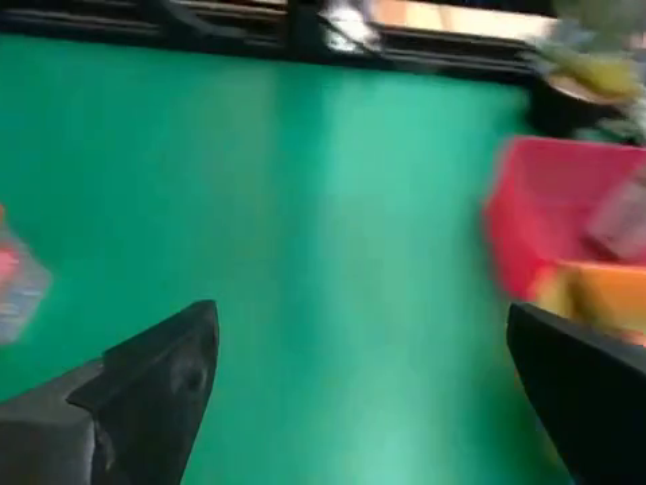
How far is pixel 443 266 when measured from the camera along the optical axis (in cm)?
36.0

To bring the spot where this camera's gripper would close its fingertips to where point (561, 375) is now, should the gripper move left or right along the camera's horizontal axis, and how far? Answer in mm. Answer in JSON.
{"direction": "right", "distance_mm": 35}

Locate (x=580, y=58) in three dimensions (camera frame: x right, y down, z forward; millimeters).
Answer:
(247, -176, 413)

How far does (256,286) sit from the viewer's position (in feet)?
1.103

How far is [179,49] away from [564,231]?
1.452ft

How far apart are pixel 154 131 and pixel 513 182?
0.326 metres

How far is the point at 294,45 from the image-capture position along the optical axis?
1.611 feet

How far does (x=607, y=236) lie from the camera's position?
36.3 cm

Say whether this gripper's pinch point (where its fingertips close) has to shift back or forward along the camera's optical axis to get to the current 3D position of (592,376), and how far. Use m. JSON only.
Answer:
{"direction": "back", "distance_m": 0.032}

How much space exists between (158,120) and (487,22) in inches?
17.15

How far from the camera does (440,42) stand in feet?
1.716

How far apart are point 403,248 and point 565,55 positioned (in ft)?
0.830

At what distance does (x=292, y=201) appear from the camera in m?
0.386

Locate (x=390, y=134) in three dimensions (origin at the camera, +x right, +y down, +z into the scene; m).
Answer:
(0.069, -0.110, 0.445)

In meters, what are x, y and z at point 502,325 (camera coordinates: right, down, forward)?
(0.138, 0.064, 0.334)

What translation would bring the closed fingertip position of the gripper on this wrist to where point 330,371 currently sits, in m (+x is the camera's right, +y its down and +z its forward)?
(-0.006, 0.070, 0.194)

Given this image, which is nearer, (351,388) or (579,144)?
(351,388)

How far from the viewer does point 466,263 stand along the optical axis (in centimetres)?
36.4

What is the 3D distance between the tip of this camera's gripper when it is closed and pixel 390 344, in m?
0.219

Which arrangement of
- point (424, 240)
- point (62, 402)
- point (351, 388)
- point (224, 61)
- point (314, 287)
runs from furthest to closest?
point (224, 61), point (424, 240), point (314, 287), point (351, 388), point (62, 402)

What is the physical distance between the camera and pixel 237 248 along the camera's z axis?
0.354m

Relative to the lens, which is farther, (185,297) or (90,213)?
(90,213)

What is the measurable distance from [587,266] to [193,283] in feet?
0.915

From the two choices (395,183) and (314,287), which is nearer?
(314,287)

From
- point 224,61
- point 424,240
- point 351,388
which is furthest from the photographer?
point 224,61

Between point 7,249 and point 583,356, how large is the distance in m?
0.325

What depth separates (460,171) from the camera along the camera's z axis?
1.391ft
